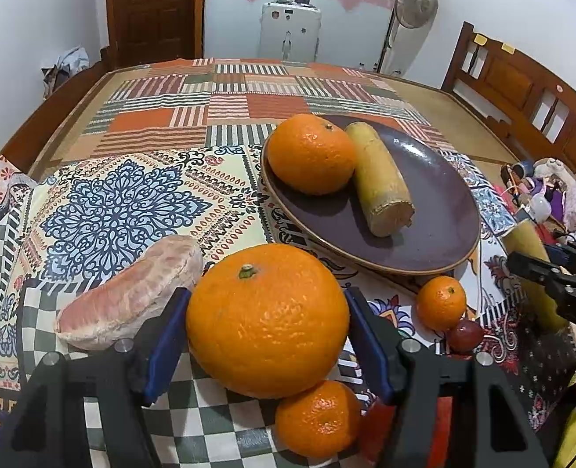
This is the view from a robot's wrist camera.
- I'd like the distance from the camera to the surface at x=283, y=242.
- about 18.1 cm
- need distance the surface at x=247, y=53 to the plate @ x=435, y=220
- about 201.6 cm
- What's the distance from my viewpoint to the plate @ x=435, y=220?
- about 20.2 cm
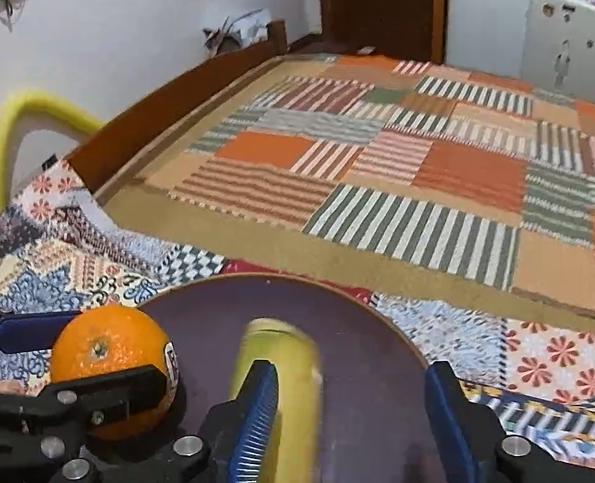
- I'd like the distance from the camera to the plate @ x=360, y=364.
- about 16.7 cm
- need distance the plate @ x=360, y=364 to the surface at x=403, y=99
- about 80.6 cm
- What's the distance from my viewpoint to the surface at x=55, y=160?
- about 119.0 cm
